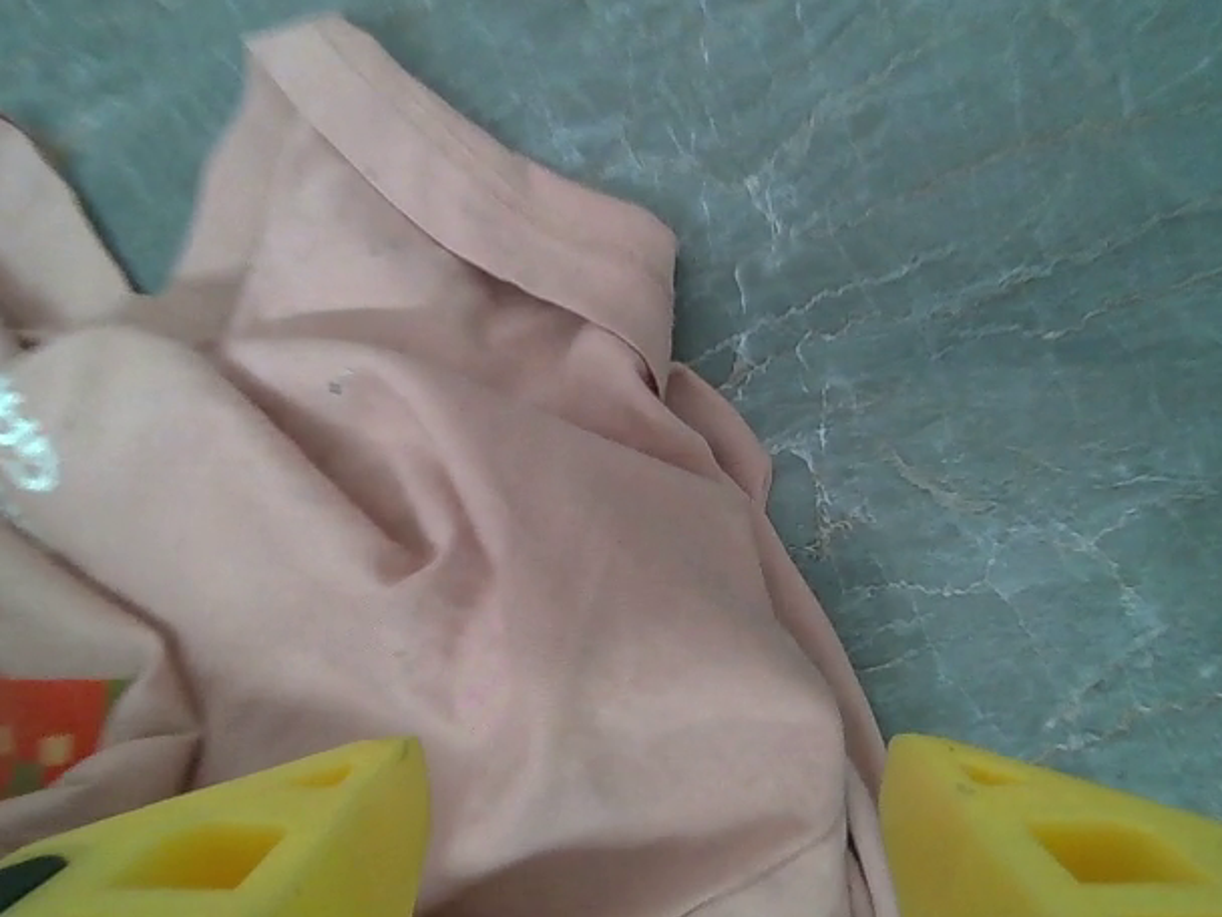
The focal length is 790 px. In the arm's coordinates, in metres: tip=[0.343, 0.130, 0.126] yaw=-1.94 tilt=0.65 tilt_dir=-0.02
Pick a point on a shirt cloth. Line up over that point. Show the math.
Shirt cloth: at (603, 684)
Where the gripper would land: (731, 705)
Offset right in the picture ≈ -0.022 m
Offset up in the picture ≈ 0.004 m
Picture right, in the arm's axes = (cos(yaw), sin(yaw)) = (cos(-1.94), sin(-1.94)) = (-0.361, -0.933)
Picture up, in the arm's axes = (-sin(yaw), cos(yaw)) = (0.933, -0.361)
Move = offset right × picture right + offset up × picture up = -0.022 × (-0.361, -0.933) + 0.004 × (0.933, -0.361) = (0.012, 0.019) m
New position = tip + move = (0.343, 0.130) + (0.012, 0.019) = (0.355, 0.149) m
Length of the move = √(0.012² + 0.019²) = 0.022 m
Lined up before the move (within 0.02 m)? 0.022 ≥ 0.02, so no
